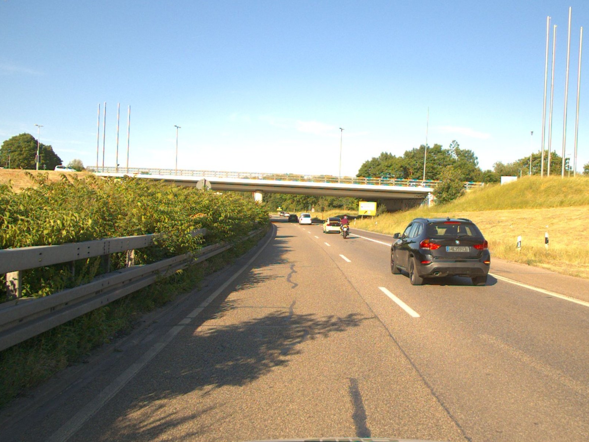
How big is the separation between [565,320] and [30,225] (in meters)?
7.70

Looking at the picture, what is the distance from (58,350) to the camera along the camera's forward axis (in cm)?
588

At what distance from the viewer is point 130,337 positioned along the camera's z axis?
738 centimetres

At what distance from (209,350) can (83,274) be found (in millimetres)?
2209

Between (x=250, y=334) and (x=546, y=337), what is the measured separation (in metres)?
3.90

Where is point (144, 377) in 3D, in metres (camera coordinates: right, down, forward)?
(-1.44, 1.42, 5.76)

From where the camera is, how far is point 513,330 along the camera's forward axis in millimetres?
8264

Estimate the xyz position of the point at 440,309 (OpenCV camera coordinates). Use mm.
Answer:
(2505, 1441, 10079)

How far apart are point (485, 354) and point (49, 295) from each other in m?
4.75

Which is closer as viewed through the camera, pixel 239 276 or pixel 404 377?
pixel 404 377

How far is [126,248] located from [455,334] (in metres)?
4.75

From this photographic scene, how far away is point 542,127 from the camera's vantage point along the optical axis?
7054cm

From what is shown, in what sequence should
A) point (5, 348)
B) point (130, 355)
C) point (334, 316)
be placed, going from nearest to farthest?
point (5, 348) < point (130, 355) < point (334, 316)

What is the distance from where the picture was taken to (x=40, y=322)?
17.8ft

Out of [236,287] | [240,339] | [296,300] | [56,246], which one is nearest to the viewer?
[56,246]

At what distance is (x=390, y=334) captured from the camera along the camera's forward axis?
791cm

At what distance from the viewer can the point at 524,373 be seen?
5.94m

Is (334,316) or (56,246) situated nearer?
(56,246)

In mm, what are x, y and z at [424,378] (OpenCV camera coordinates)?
(1275, 1468, 5795)

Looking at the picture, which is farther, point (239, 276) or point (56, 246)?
point (239, 276)

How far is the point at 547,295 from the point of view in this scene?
39.6 feet

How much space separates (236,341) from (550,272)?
1334cm

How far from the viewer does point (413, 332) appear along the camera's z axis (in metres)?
8.03
